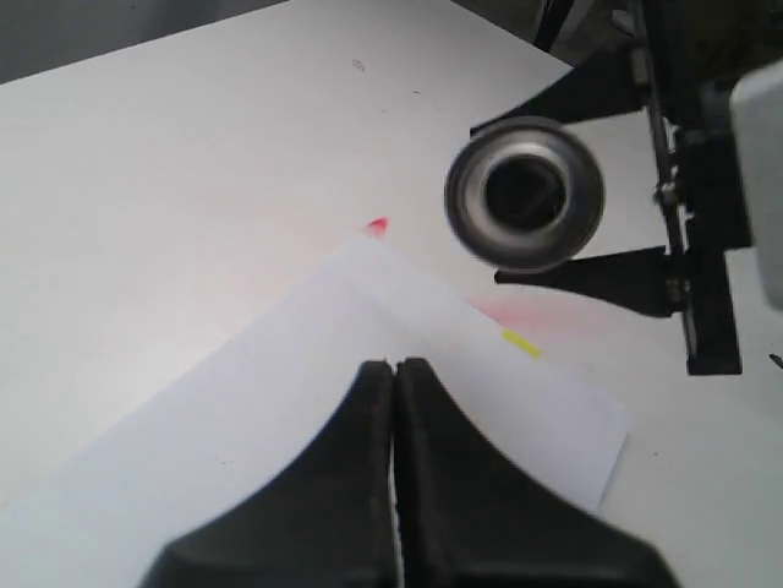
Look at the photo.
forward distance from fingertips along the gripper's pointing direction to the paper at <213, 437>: 16.3 centimetres.
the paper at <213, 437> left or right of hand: Left.
